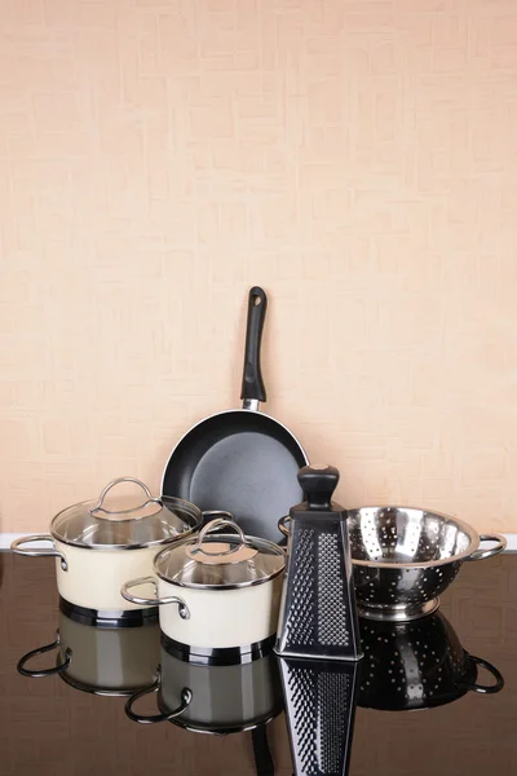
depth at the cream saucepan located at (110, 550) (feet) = 6
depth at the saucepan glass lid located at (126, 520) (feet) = 6
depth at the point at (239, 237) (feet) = 7
